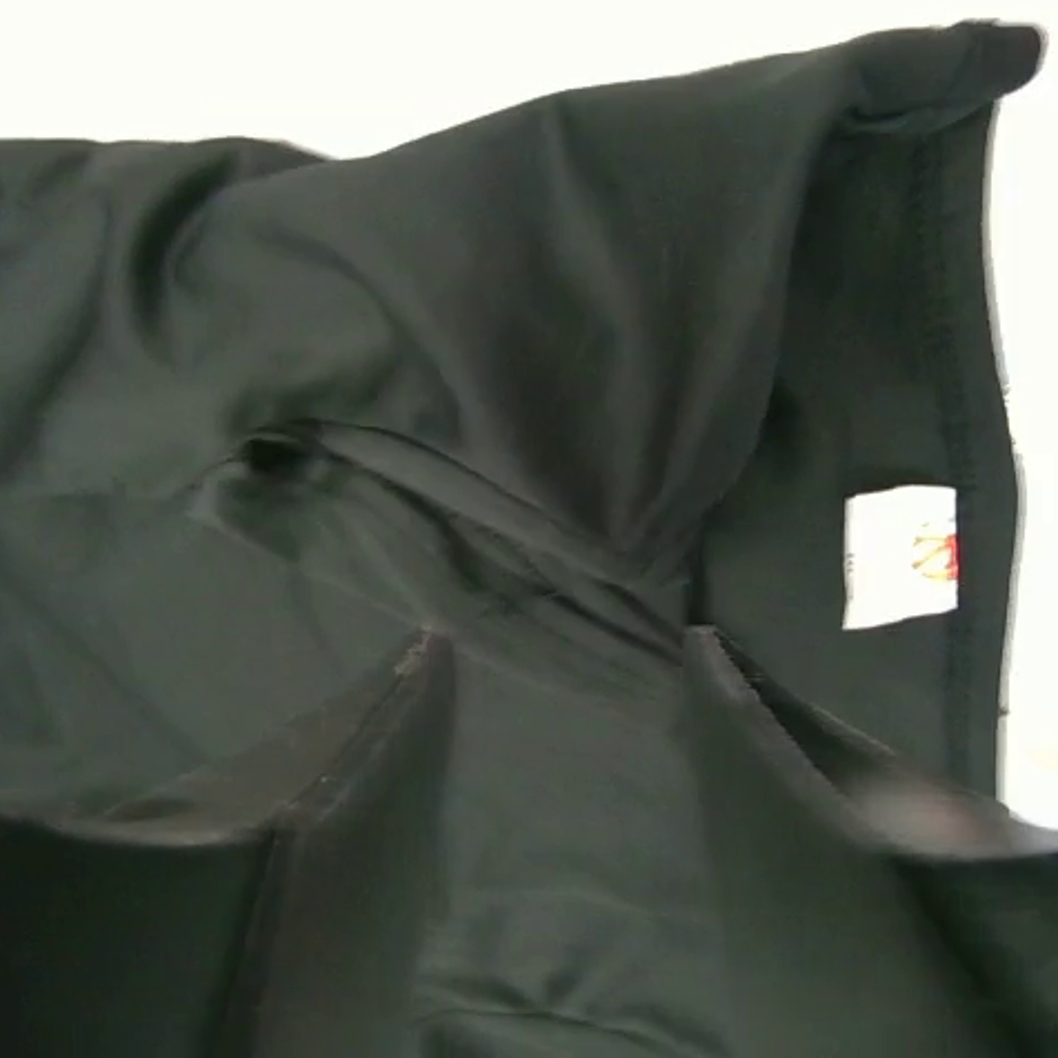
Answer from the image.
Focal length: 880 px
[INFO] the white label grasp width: 2.3 cm
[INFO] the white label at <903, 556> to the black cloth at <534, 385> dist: 8.9 cm
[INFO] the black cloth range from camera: 17.2 cm
